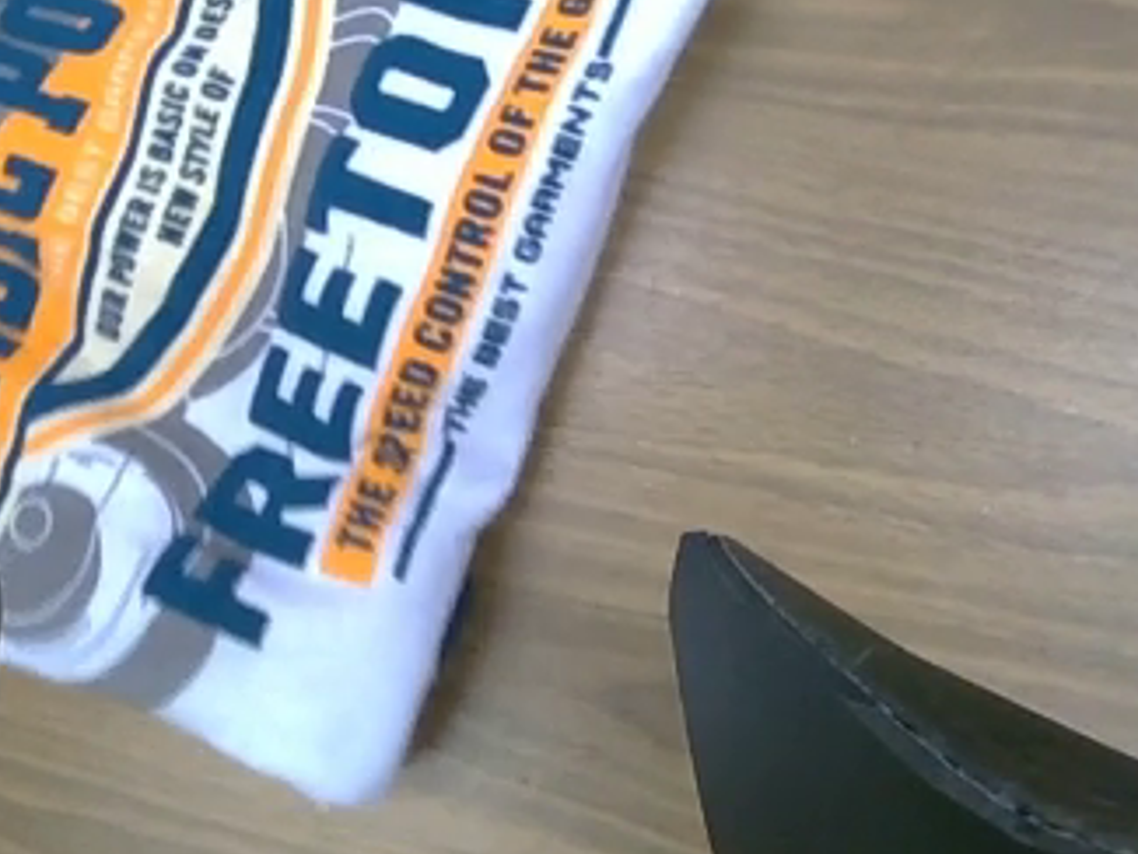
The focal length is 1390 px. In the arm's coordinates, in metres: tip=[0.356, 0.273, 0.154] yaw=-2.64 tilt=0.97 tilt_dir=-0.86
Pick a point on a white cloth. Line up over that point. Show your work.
White cloth: at (117, 183)
Spot straight below the gripper: (554, 532)
Error right in the image ≈ -0.081 m
Error up in the image ≈ 0.071 m
Image right, in the arm's axes = (cos(yaw), sin(yaw)) = (cos(-2.64), sin(-2.64)) = (-0.877, -0.481)
Image up, in the arm's axes = (-sin(yaw), cos(yaw)) = (0.481, -0.877)
Move = error right × image right + error up × image up = -0.081 × (-0.877, -0.481) + 0.071 × (0.481, -0.877) = (0.105, -0.023) m
New position = tip + move = (0.356, 0.273) + (0.105, -0.023) = (0.461, 0.250) m
Distance to move = √(0.105² + (-0.023)²) = 0.107 m
Lined up already (within 0.02 m)? 0.107 ≥ 0.02, so no
